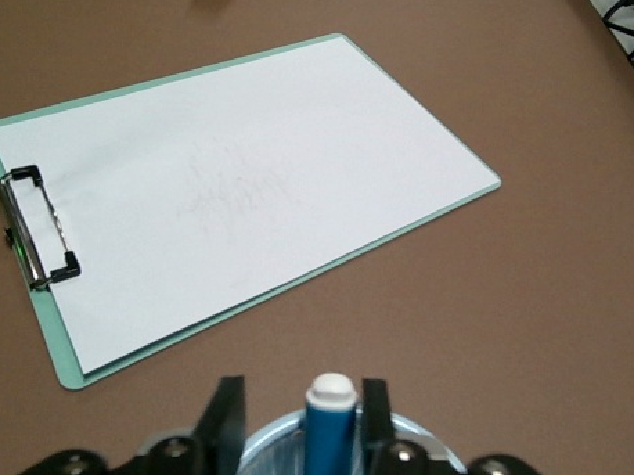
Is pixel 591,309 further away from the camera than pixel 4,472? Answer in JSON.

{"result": true}

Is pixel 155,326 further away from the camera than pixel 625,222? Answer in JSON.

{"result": false}

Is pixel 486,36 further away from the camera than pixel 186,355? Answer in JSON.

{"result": true}

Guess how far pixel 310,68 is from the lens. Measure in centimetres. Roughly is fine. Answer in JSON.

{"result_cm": 46}

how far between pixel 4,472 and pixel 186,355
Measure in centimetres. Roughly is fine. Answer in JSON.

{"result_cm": 9}

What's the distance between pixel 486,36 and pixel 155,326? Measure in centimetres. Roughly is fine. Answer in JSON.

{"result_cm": 42}

